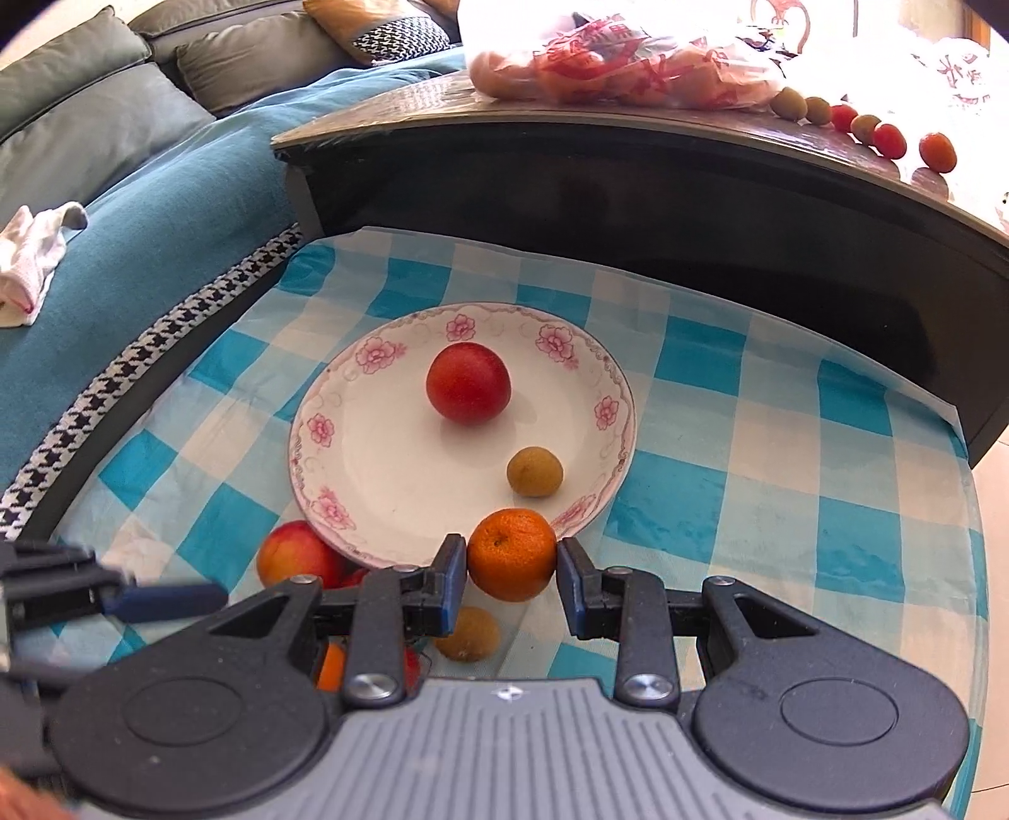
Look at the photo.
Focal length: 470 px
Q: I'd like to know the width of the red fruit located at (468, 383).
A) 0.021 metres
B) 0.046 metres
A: B
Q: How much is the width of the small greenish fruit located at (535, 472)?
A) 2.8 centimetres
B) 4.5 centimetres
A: A
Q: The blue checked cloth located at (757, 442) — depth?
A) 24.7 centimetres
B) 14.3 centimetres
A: A
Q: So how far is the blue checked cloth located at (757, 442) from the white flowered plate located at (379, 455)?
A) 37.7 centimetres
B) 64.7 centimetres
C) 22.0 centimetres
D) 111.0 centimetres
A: C
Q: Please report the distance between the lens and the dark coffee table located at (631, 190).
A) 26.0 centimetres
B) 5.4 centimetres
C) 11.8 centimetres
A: A
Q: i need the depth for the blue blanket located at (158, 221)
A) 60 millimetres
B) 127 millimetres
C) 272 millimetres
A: C
